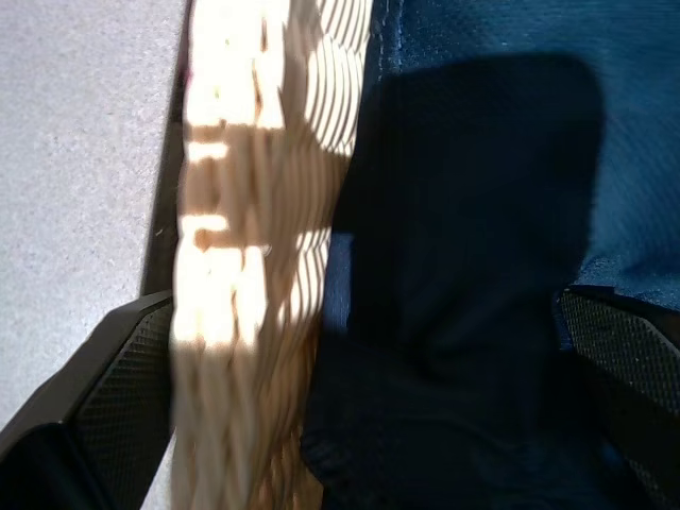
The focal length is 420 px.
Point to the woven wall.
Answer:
[249,276]

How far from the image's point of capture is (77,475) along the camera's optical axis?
0.203ft

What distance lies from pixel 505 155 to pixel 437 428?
0.069 metres

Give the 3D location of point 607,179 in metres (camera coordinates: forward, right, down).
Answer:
(0.100, 0.065, -0.019)

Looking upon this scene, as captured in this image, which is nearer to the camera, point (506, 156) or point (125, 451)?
point (125, 451)

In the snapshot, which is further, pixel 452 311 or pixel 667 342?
pixel 452 311

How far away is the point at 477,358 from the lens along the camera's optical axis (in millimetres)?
101

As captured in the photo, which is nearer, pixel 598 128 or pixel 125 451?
pixel 125 451

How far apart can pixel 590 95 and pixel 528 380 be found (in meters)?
0.071

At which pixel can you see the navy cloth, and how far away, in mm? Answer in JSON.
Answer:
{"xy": [469, 214], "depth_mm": 104}

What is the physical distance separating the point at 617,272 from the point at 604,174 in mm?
24

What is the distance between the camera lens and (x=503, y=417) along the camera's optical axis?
99 mm

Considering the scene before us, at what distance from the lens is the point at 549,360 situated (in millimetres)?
100

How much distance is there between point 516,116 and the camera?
10.2cm

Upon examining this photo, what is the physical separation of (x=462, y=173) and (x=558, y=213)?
0.025m

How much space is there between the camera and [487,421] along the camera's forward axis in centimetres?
9.9

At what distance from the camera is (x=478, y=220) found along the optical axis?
0.339 feet

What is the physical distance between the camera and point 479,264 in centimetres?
10.2

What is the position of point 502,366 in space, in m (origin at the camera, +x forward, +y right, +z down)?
(0.100, 0.040, 0.026)
